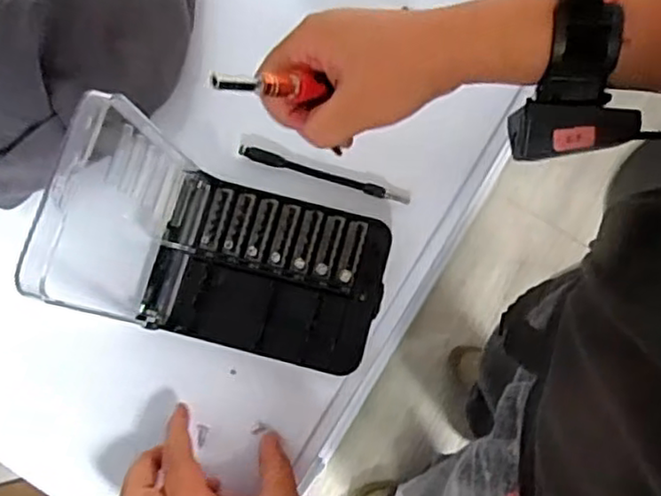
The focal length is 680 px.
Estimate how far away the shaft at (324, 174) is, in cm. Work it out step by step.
Edges: (239, 149), (409, 200)
Real span: about 12.8 cm
Span in the image = sqrt((409 - 239)^2 + (200 - 149)^2) = 177 px
Depth = focal length * real span / span in the image = 680 * 12.8 / 177 = 49.2 cm
